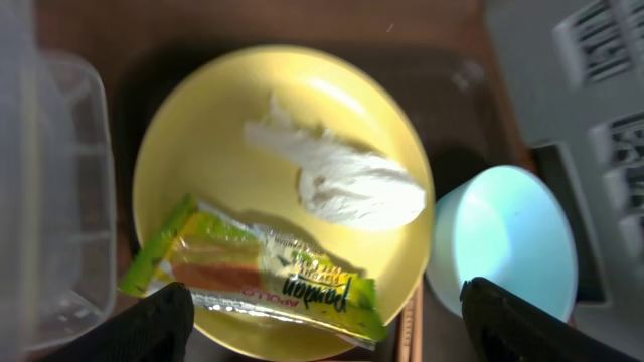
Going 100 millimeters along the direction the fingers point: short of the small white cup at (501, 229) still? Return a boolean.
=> True
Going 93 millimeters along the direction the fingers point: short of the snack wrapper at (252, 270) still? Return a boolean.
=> False
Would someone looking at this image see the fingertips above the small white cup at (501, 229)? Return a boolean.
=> False.
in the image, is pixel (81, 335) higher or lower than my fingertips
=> In the image, pixel (81, 335) appears lower than the fingertips.
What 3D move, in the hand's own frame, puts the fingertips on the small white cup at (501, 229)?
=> Move the gripper 14.8 centimeters right, 8.3 centimeters down and 15.6 centimeters forward.
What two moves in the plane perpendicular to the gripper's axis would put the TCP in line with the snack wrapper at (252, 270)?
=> In the end effector's frame, pointing the fingers straight at the snack wrapper at (252, 270) calls for a shift of 3.8 centimeters left and 4.9 centimeters down.
